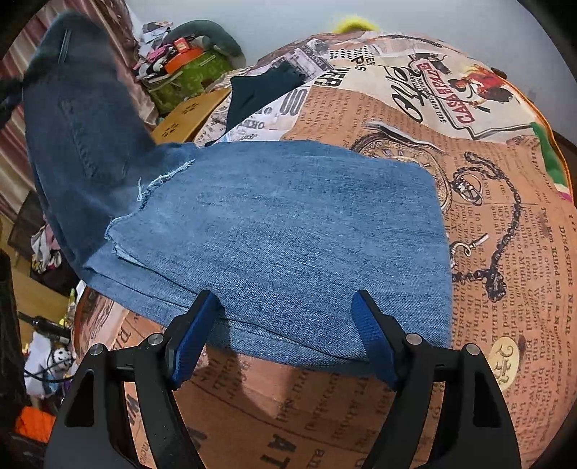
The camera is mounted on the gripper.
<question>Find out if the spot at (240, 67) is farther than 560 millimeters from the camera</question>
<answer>yes</answer>
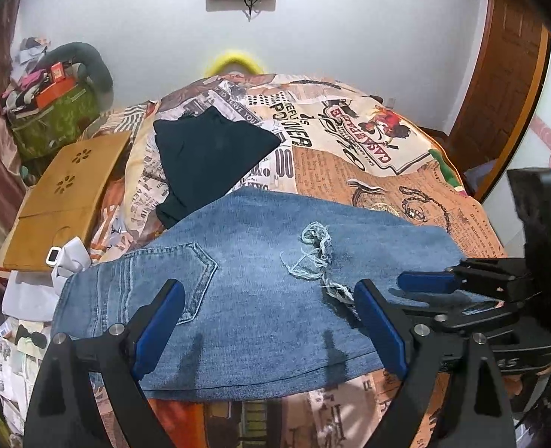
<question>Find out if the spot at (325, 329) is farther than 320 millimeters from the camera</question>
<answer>no</answer>
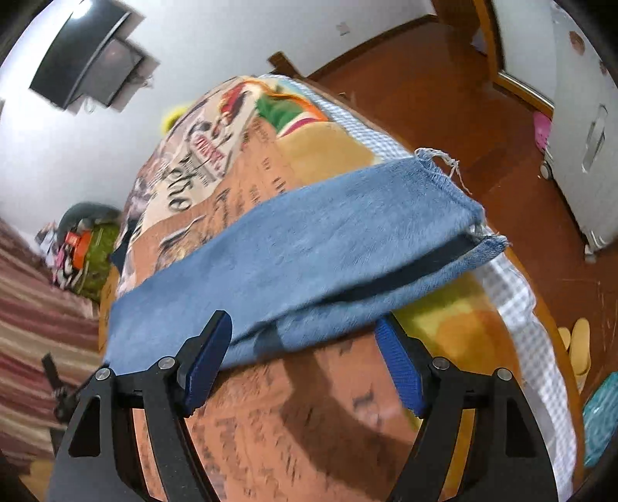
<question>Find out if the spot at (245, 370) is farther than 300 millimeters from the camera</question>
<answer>no</answer>
